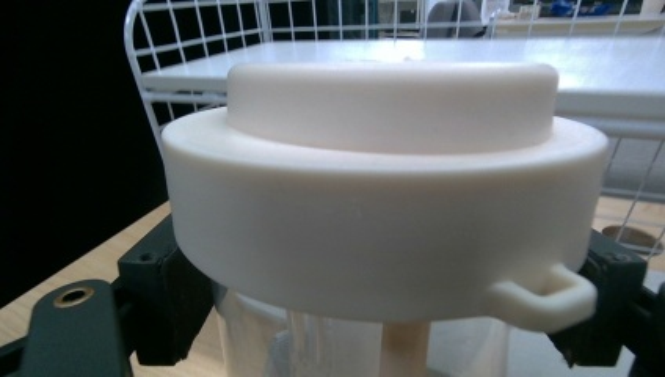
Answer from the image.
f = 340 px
Which of these is closer to the viewer: the spot at (149,319) or the lid at (377,195)? the lid at (377,195)
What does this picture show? A clear container with a large off-white lid sits between the dark jaws of a gripper, in front of a white wire rack.
Range to the spot at (195,360)? Roughly is fine. roughly 28cm
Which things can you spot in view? Lidded clear container, black gripper jaws, white wire rack, pale shelf, wooden surface
Can you tell how far the spot at (58,280) is from the camera? Roughly is fine. roughly 38cm
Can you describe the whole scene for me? A see-through container topped with a stepped, cream-white lid fills the middle of the view, with black gripper parts on either side. Behind it are a white wire rack with a pale shelf and a light wood surface. The left side of the background is very dark, and part of a room is visible at the top right.
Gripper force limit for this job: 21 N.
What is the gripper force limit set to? 21 N
Judging from the image, how far is the spot at (659,113) from the lid at (377,195)? Roughly is fine. roughly 14cm
